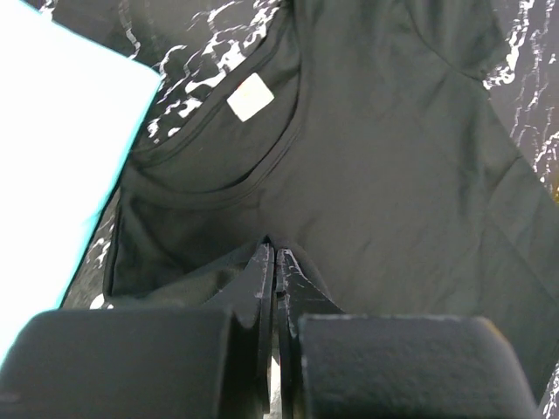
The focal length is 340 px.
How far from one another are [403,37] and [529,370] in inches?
18.45

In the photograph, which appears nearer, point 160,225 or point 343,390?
point 343,390

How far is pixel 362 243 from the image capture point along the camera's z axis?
33.6 cm

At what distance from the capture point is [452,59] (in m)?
0.38

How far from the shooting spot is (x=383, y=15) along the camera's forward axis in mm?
338

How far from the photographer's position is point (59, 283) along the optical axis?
226 mm

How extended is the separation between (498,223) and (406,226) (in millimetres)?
153

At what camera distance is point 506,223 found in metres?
0.43

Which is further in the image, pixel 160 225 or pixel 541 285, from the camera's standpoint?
pixel 541 285

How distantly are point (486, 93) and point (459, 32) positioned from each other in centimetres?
7.9

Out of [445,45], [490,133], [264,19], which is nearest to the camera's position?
[264,19]

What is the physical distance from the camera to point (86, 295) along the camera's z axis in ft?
0.79

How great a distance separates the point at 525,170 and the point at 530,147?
33mm

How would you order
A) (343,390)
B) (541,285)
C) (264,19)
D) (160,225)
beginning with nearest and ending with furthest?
(343,390) < (160,225) < (264,19) < (541,285)

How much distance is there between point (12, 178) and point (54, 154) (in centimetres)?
2.8

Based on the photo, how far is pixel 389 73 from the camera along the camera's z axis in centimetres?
34.3

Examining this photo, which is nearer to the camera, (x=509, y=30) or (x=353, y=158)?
(x=353, y=158)

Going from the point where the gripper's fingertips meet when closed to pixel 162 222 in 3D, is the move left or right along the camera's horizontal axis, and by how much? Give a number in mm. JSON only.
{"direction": "left", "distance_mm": 88}

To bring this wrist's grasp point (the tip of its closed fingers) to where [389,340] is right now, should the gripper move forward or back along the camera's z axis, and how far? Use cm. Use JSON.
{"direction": "back", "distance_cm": 11.6}

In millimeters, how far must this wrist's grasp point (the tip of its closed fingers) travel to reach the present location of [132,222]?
148

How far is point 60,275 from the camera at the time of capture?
0.739 ft

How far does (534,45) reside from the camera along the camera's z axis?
441 millimetres

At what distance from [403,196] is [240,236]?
0.18m

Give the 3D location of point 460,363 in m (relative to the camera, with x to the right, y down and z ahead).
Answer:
(0.017, 0.014, 0.032)

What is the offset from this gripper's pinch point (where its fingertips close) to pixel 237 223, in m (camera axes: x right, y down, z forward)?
(-0.034, -0.011, 0.133)

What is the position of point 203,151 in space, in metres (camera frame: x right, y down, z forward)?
(-0.061, -0.049, 0.270)

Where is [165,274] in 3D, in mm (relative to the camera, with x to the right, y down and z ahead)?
(-88, 47, 260)
